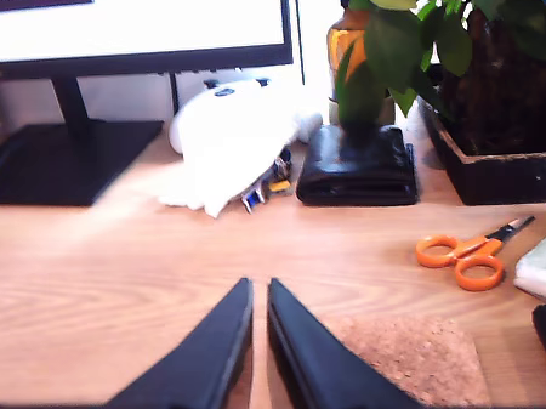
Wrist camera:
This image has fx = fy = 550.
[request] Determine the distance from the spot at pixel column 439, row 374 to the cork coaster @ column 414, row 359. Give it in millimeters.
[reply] Just about 14 millimeters.
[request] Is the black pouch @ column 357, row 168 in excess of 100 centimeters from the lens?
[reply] no
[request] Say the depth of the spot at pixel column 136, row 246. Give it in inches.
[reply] It's about 16.9 inches away.
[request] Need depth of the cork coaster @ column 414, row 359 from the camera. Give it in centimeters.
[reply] 29.7 centimeters or so.
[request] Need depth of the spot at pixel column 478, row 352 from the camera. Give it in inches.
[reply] 11.9 inches, roughly.
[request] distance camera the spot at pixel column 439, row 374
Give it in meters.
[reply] The camera is 0.287 meters from the spot at pixel column 439, row 374.
